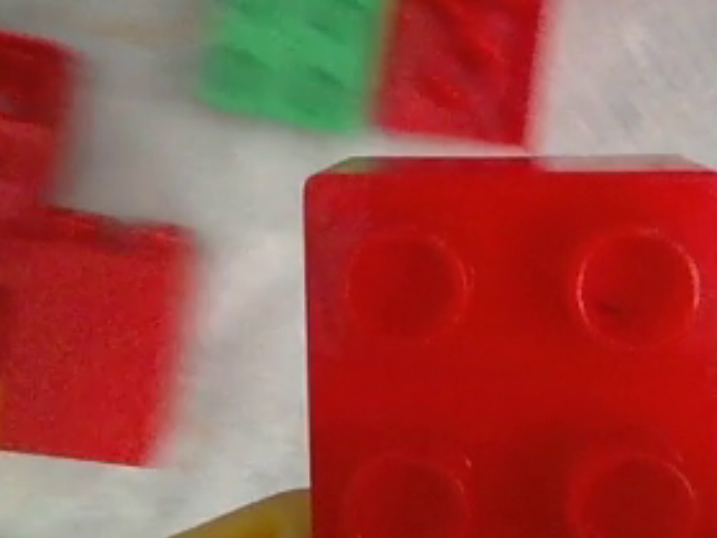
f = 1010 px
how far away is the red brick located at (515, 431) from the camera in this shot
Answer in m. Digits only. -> 0.073
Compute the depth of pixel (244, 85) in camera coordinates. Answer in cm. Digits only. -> 20.0
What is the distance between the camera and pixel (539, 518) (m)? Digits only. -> 0.073
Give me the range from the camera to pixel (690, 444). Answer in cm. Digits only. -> 7.1
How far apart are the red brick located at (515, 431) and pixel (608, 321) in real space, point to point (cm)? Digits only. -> 1.0
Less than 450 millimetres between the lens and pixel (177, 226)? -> Yes.
